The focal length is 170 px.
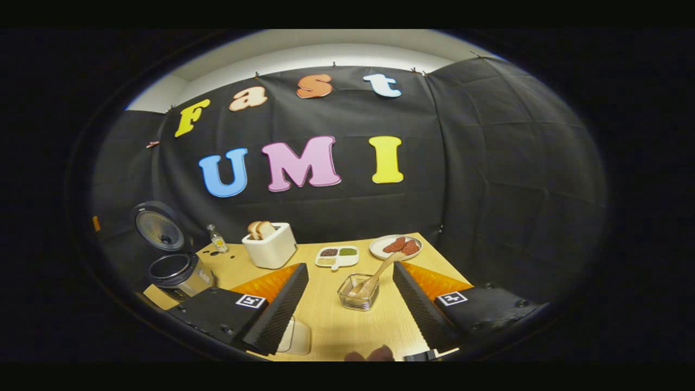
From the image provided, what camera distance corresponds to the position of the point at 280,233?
20.99 inches

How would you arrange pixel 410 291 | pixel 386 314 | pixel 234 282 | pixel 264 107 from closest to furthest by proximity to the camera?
pixel 410 291
pixel 386 314
pixel 234 282
pixel 264 107

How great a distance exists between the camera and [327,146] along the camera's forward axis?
66.7 centimetres

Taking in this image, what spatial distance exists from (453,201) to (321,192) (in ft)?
2.293

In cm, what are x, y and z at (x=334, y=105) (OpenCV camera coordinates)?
(-6.0, -53.4, 60.3)

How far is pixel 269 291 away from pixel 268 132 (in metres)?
0.787

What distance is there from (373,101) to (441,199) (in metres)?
0.675

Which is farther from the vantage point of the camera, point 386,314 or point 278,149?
point 278,149

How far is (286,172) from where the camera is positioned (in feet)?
2.290

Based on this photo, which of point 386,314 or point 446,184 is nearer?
point 386,314

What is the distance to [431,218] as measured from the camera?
822 mm

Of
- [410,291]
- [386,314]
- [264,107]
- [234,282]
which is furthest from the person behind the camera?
[264,107]

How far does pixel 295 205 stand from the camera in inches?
29.42

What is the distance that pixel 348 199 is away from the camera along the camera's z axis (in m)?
0.752

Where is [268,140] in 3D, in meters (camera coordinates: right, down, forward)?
(-0.376, -0.366, 0.642)

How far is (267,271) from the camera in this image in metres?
0.489

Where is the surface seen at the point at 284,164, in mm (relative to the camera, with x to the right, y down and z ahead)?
(-288, -227, 680)

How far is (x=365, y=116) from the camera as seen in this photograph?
2.076 ft

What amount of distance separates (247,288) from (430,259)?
0.537 metres

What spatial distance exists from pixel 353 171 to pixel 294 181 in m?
0.271

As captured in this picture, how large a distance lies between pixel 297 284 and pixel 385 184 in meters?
0.695

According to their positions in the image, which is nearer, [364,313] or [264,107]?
[364,313]

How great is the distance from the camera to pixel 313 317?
0.941 feet
